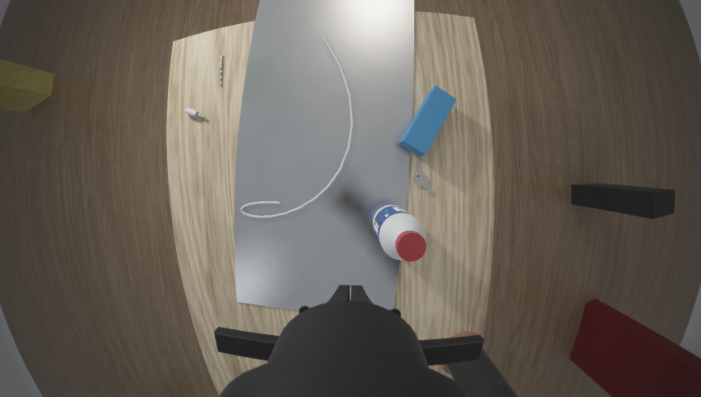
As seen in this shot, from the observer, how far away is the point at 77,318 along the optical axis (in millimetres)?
1162

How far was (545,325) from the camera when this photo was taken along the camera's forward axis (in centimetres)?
118.4

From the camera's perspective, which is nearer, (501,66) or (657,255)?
(501,66)

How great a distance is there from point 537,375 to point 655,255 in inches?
54.47

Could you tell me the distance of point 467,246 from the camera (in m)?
0.411

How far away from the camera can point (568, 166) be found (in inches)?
43.40

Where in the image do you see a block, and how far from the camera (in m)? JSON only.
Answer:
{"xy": [427, 121], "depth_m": 0.357}

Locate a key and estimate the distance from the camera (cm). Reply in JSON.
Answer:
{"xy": [422, 181], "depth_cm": 39.8}

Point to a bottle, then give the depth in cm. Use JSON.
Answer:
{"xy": [399, 233], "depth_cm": 28.2}

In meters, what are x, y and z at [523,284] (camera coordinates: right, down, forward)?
(0.872, 0.431, 1.154)

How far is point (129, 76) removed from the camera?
1.030 meters

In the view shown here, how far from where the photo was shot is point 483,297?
0.420m

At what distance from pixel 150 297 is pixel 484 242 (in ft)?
5.079

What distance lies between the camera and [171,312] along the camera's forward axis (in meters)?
1.148

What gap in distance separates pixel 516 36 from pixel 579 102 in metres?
0.504

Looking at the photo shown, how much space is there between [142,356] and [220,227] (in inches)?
64.79

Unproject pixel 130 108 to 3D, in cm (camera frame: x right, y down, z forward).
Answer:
(-113.2, -46.1, 104.8)

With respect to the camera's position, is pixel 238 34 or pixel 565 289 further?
pixel 565 289

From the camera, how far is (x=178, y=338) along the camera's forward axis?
1.164 m

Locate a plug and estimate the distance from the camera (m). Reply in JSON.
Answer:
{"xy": [193, 112], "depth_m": 0.375}

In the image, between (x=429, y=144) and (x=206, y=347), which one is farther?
(x=206, y=347)
